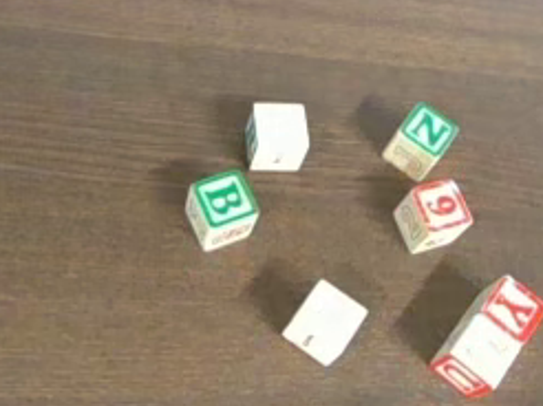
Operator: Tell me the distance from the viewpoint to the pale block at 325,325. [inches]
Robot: roughly 14.9 in
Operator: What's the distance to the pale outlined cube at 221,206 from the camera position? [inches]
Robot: roughly 15.5 in
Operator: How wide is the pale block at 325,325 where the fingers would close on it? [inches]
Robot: roughly 1.2 in
